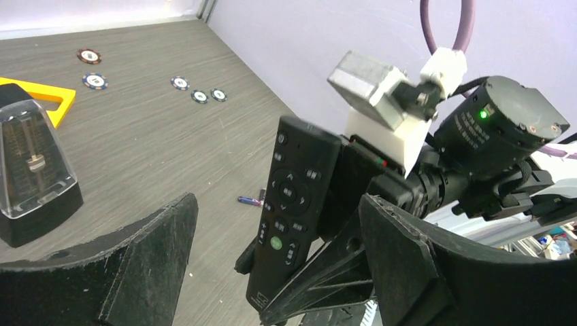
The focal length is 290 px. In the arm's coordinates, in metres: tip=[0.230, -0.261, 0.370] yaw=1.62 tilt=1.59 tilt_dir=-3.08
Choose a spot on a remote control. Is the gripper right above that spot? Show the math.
Remote control: pixel (292, 183)
Spot straight below the gripper: below the image
Gap right in the image ≈ 0.012 m
Gap up in the image ≈ 0.019 m
Image right, in the arm's axes = (cos(yaw), sin(yaw)) = (cos(1.62), sin(1.62)) = (-0.049, 0.999)
Image up, in the arm's axes = (-sin(yaw), cos(yaw)) = (-0.999, -0.049)
Move = gap right * image right + gap up * image up = 0.012 * (-0.049, 0.999) + 0.019 * (-0.999, -0.049) = (-0.020, 0.011) m
Target = tip + move = (0.230, -0.261) + (-0.020, 0.011) = (0.210, -0.250) m
Length of the move = sqrt((-0.020)^2 + 0.011^2) = 0.023 m
Lined up (within 0.02 m)? 0.023 >= 0.02, so no
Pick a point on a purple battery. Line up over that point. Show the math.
Purple battery: pixel (250, 200)
Spot straight below the gripper: below the image
Gap right in the image ≈ 0.122 m
Gap up in the image ≈ 0.245 m
Image right, in the arm's axes = (cos(yaw), sin(yaw)) = (cos(1.62), sin(1.62)) = (-0.049, 0.999)
Image up, in the arm's axes = (-sin(yaw), cos(yaw)) = (-0.999, -0.049)
Move = gap right * image right + gap up * image up = 0.122 * (-0.049, 0.999) + 0.245 * (-0.999, -0.049) = (-0.251, 0.110) m
Target = tip + move = (0.230, -0.261) + (-0.251, 0.110) = (-0.021, -0.151) m
Length of the move = sqrt((-0.251)^2 + 0.110^2) = 0.274 m
Lined up already (within 0.02 m)? 0.274 >= 0.02, so no
